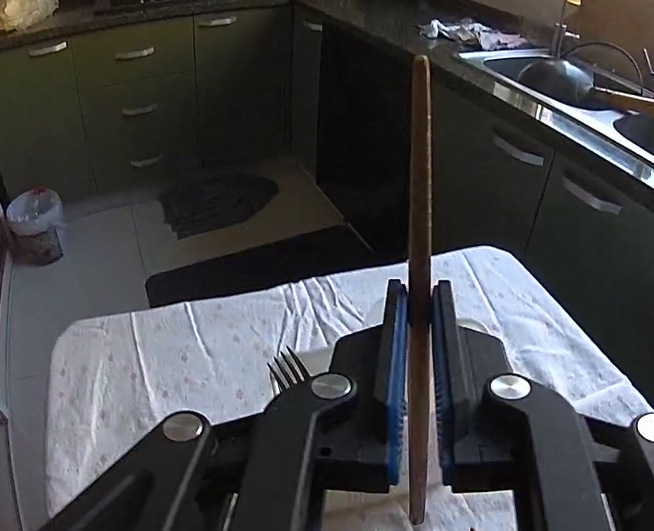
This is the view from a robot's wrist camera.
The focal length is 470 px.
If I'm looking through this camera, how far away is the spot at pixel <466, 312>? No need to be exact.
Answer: Approx. 21 inches.
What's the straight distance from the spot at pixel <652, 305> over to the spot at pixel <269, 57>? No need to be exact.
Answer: Approx. 63 inches.
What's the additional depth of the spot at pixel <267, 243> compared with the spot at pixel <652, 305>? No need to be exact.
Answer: Approx. 43 inches.
